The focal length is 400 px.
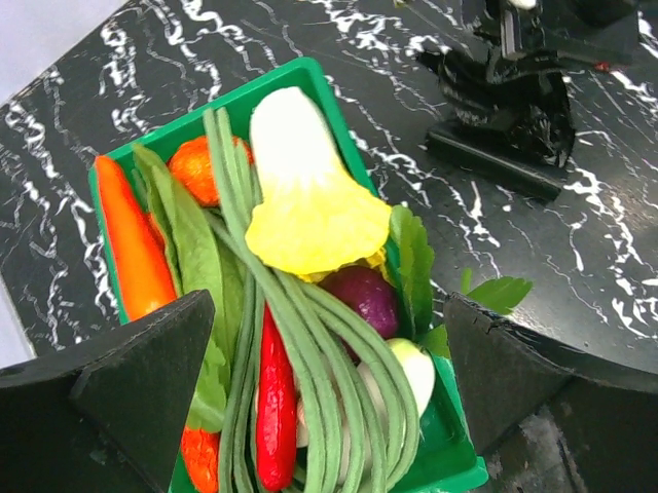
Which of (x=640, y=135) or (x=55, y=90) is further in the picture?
(x=55, y=90)

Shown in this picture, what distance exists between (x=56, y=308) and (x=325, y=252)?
0.35 metres

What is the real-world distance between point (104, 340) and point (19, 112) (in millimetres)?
581

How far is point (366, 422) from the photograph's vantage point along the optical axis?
0.27 meters

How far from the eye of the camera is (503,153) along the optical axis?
34.5 cm

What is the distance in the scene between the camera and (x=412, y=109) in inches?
15.62

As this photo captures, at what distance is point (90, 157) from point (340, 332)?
0.39m

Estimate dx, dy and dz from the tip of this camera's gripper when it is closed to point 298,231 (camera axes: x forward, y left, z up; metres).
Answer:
(0.124, 0.020, 0.032)

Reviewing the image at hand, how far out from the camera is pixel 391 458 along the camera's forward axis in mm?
262

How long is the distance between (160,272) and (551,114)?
1.098 ft

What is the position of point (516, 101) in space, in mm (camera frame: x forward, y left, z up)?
(294, -138, 110)

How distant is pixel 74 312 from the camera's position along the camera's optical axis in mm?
432

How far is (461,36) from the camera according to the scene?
40.2cm

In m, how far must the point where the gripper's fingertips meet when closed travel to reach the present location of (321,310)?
0.14

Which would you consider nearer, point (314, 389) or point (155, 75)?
point (314, 389)

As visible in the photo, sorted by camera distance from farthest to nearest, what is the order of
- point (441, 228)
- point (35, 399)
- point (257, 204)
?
1. point (441, 228)
2. point (257, 204)
3. point (35, 399)

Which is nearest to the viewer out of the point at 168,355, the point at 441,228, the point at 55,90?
the point at 168,355

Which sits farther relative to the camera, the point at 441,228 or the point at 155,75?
the point at 155,75

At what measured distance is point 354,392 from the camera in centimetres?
26.5

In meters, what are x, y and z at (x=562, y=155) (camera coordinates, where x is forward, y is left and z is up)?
(0.333, -0.195, 0.079)

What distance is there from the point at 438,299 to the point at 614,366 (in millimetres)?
275

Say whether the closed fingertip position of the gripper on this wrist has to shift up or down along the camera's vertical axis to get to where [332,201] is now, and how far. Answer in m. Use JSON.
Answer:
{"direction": "up", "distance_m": 0.054}

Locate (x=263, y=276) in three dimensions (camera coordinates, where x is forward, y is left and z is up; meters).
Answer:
(0.294, 0.049, -0.019)

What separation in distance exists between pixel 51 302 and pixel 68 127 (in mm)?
216

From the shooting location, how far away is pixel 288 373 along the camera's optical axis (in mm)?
301

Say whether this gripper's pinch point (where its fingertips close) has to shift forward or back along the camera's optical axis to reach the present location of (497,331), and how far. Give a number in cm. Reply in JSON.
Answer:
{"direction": "back", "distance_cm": 4.6}

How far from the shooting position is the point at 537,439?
0.08m
